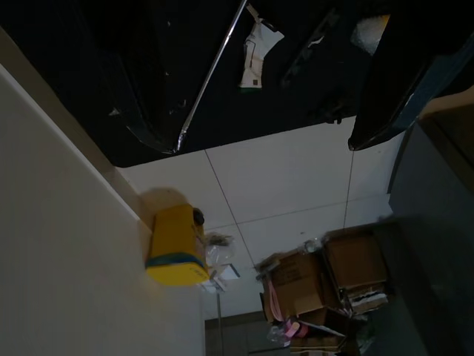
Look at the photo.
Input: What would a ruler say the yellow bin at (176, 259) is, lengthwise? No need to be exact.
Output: 274 mm
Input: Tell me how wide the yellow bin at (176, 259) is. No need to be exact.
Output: 179 mm
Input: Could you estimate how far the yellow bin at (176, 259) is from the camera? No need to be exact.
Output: 948 mm
